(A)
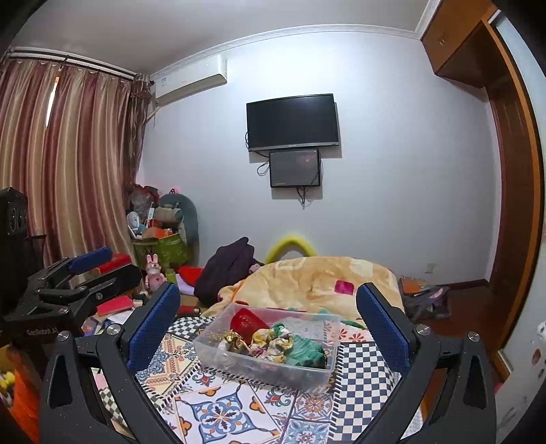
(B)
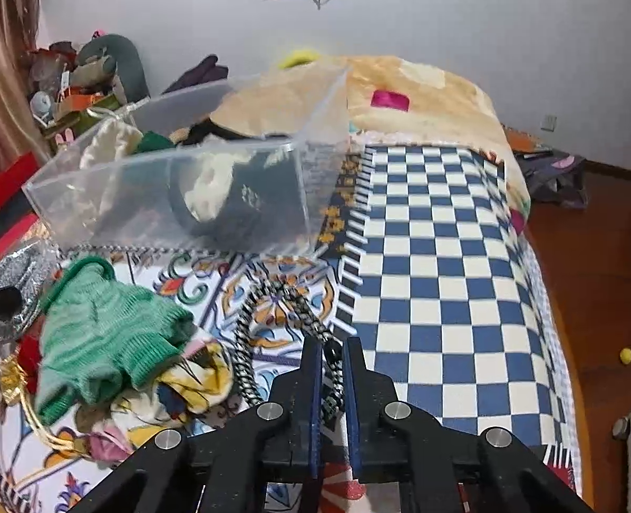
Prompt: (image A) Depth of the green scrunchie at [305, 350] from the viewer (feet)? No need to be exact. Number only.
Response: 1

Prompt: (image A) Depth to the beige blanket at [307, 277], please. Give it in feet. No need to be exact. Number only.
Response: 3

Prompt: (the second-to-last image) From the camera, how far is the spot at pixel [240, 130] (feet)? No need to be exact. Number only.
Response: 6

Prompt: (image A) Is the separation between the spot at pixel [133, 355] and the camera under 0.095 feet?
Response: No

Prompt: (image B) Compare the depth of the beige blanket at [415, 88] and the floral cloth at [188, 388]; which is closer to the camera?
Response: floral cloth

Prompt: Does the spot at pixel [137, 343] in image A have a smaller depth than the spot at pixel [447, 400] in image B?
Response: Yes

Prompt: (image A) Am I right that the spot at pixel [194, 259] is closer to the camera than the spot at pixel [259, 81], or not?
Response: No

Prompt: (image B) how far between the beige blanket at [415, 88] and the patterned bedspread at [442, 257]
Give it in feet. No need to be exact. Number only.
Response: 2

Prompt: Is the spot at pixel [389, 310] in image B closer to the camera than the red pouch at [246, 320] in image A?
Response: Yes

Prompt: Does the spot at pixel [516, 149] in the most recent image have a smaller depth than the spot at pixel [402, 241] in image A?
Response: Yes

